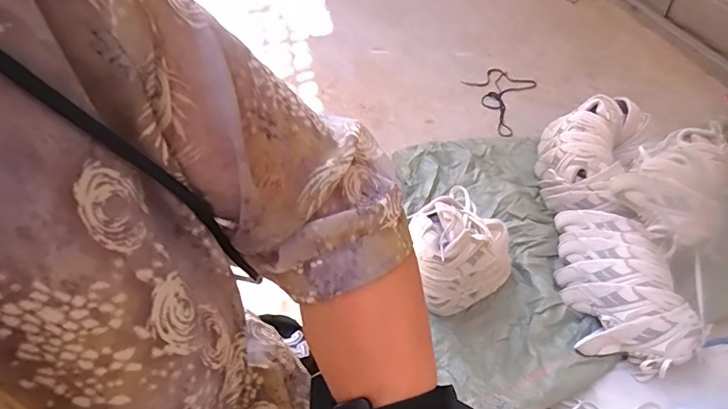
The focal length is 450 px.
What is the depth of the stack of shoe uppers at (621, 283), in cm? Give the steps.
Opposite edges: (644, 225), (644, 378)
True size ≈ 29.5 cm
Size in the image = 378 - 225 = 153 px
Distance from the camera = focal length · true size / size in the image = 450 · 29.5 / 153 = 86.8 cm
